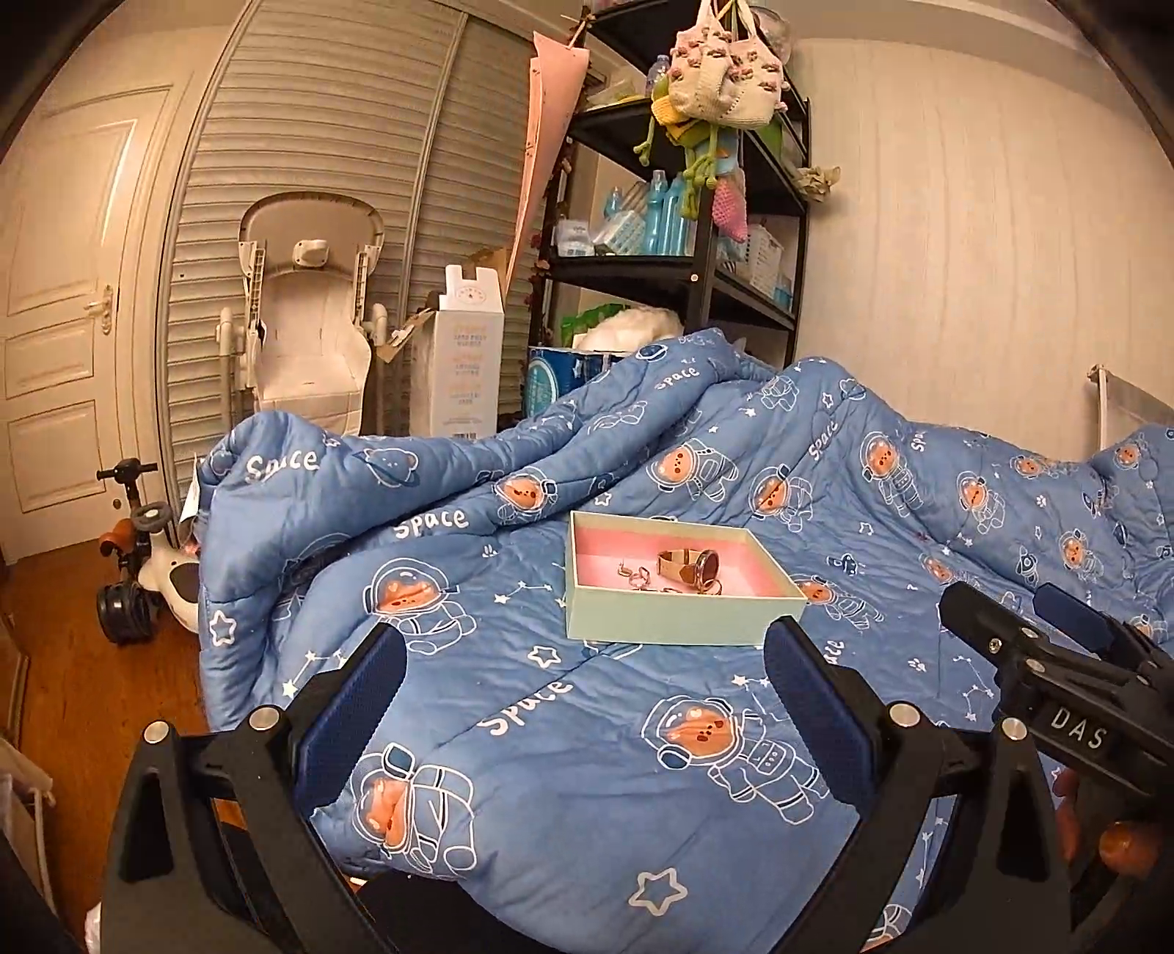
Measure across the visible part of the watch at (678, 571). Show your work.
Real size ≈ 6.1 cm
Opposite edges: (657, 571), (717, 571)
Size in the image = 717 − 657 = 60 px
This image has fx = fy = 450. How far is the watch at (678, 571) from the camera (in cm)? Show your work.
Depth = focal length × real size ÷ size in the image = 450 × 6.1 ÷ 60 = 45.8 cm
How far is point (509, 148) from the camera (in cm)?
147.6
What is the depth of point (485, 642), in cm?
30.4
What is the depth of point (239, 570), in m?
0.267
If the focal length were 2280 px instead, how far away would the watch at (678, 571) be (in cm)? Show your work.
Depth = focal length × real size ÷ size in the image = 2280 × 6.1 ÷ 60 = 231.8 cm
